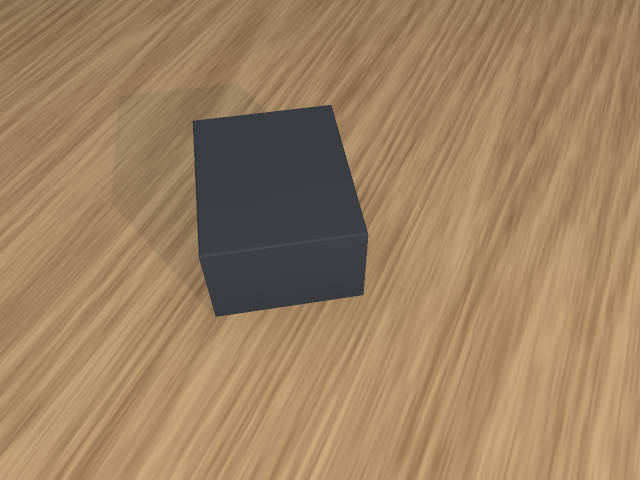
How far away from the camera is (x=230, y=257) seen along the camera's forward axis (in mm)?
237

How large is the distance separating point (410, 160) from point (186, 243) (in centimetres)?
13.4

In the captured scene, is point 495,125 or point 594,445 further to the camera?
point 495,125

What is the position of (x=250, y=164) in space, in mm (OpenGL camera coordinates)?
(-32, 34, -266)

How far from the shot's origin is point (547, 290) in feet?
0.907

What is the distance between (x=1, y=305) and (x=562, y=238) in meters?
0.275

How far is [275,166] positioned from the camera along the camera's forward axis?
0.265 meters

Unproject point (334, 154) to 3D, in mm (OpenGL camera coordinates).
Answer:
(7, 39, -270)

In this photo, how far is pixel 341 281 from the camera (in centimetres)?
26.3

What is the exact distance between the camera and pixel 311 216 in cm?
24.6

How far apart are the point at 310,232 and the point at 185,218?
0.095 m

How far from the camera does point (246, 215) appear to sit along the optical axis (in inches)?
9.72

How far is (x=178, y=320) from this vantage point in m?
0.268

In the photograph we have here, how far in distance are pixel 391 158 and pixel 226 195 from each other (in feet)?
0.387

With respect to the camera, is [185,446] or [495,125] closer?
[185,446]

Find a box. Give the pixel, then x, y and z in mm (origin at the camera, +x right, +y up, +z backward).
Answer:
[277, 211], at (-18, 12, -248)

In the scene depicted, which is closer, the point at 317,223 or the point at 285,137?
the point at 317,223

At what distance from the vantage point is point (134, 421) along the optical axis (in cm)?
23.8
